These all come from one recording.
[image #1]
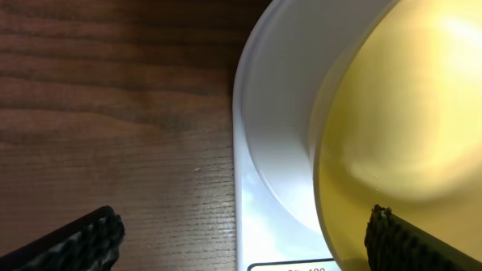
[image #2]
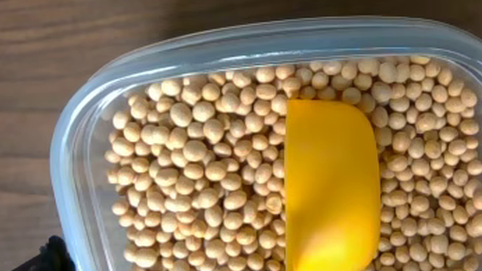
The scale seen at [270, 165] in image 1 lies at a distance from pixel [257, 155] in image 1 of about 0.8 cm.
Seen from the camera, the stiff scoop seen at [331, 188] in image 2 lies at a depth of 14.7 cm.
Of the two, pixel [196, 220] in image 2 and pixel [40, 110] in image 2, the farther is pixel [40, 110] in image 2.
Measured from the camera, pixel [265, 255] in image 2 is 17.6 cm away.
